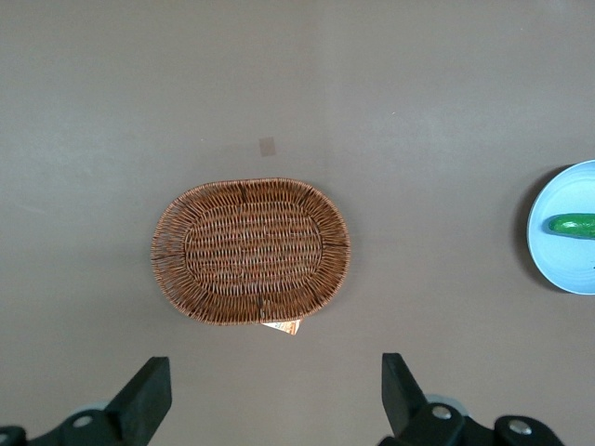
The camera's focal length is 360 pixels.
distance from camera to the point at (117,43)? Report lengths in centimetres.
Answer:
53.8
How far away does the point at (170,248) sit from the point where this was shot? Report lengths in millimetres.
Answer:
559
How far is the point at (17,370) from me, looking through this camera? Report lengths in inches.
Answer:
23.4
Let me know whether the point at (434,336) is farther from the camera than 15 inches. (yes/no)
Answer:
yes
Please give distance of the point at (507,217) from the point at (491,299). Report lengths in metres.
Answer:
0.139
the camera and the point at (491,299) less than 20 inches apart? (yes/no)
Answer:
no
